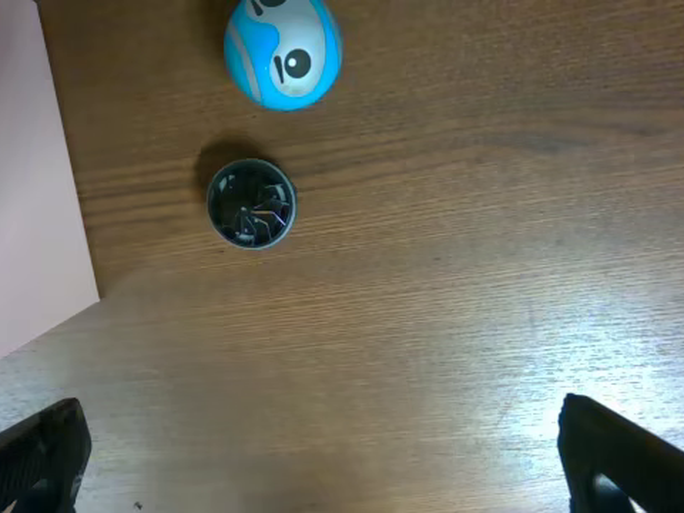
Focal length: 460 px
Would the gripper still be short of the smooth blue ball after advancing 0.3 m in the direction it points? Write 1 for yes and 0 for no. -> 0
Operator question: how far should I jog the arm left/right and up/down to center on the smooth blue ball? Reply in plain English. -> 0.013 m to the left and 0.071 m up to line up with the smooth blue ball.
